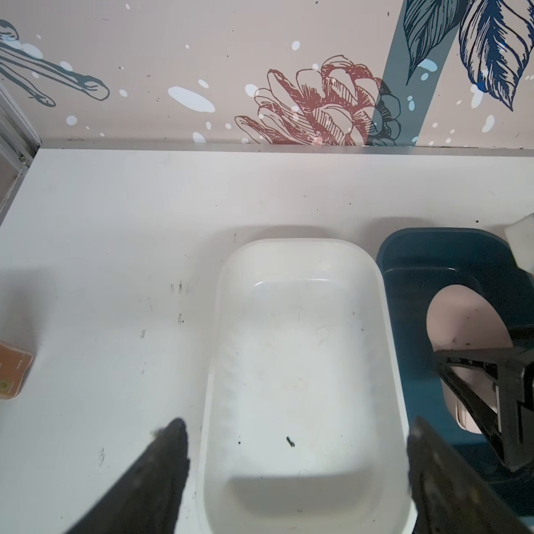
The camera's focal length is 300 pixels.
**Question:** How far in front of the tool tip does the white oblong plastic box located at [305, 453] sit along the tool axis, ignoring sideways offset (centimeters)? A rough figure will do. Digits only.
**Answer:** 11

